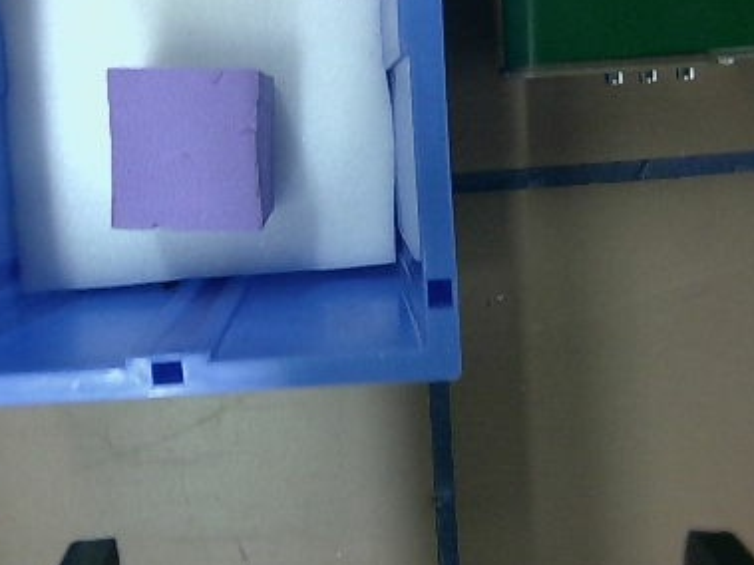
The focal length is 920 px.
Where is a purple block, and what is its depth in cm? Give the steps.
Pixel: (191, 132)
Opposite edges: (190, 70), (190, 229)
Size in pixels = 229 - 70 = 159 px
True size ≈ 6.0 cm
Distance = focal length · true size / size in pixels = 920 · 6.0 / 159 = 34.7 cm
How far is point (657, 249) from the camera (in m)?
0.442
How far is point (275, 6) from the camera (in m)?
0.399
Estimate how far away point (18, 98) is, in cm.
40.4
